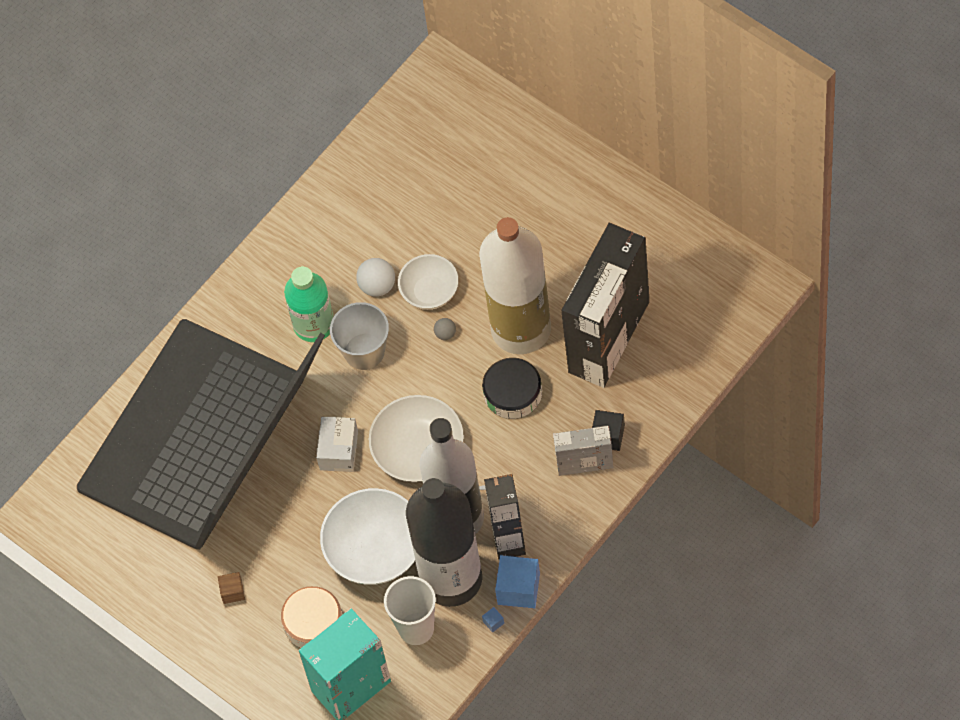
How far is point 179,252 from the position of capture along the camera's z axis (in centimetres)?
636.2

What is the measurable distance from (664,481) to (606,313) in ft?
3.66

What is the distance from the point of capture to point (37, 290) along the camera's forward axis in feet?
20.83

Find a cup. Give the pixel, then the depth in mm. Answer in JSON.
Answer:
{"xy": [411, 609], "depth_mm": 5048}

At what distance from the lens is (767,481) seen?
6.02 m

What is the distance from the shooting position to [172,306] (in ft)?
20.72

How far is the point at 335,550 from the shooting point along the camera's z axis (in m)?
5.09

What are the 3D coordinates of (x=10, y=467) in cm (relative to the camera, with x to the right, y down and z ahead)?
(-80.7, 18.5, 620.1)

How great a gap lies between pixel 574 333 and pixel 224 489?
543mm

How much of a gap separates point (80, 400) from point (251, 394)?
3.587 ft

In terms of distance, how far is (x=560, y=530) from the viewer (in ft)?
16.74

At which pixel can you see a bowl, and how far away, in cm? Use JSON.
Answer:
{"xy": [407, 434], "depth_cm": 518.1}

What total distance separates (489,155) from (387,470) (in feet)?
1.77

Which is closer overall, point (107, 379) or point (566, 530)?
point (566, 530)

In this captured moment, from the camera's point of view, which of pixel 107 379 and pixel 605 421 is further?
pixel 107 379

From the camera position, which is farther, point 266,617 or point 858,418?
point 858,418

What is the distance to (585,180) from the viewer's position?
5.35 m

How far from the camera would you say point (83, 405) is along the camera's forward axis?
6.24 meters

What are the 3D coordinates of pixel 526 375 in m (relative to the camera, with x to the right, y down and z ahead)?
(0.067, 0.022, 5.174)
